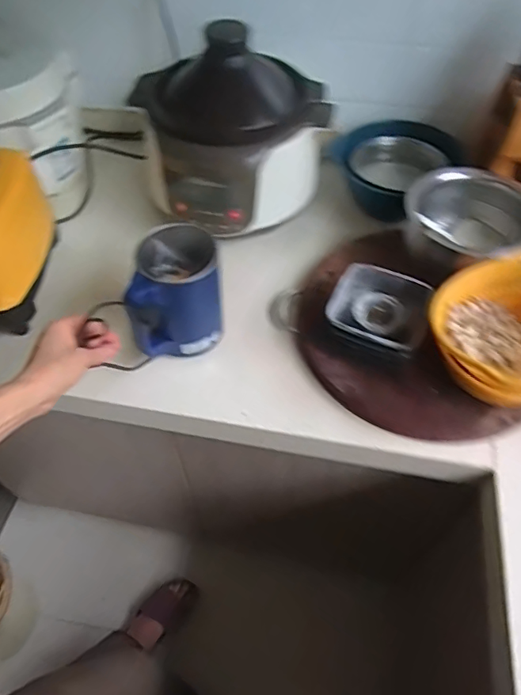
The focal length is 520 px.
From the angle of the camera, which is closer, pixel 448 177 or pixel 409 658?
pixel 448 177

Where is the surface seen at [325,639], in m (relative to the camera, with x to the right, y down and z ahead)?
(0.153, 0.694, 1.247)

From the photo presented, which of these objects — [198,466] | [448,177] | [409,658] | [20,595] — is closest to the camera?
[448,177]

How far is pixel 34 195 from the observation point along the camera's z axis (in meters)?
0.701

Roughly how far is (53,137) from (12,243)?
28.3 centimetres

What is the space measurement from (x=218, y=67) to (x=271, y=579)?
115.8cm

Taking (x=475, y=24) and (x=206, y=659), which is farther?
(x=206, y=659)

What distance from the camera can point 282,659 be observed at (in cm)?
126.3

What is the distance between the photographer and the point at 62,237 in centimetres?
83.8

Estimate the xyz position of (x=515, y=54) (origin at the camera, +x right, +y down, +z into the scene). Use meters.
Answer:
(0.388, -0.447, 0.782)

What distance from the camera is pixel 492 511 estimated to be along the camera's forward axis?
1.992ft

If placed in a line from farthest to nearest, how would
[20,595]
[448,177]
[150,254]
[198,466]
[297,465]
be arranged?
1. [20,595]
2. [198,466]
3. [297,465]
4. [448,177]
5. [150,254]

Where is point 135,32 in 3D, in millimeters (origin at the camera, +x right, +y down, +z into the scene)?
(-212, -534, 858)

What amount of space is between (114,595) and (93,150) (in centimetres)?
102.3

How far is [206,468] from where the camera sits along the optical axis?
36.06 inches

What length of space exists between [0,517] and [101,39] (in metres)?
1.129

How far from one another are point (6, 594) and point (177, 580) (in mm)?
371

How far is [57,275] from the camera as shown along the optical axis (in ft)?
2.581

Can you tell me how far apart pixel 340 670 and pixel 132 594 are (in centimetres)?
52.1

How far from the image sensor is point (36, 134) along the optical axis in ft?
2.649

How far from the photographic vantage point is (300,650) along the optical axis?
4.136 ft

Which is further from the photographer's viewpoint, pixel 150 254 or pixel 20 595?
pixel 20 595

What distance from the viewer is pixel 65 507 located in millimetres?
1347
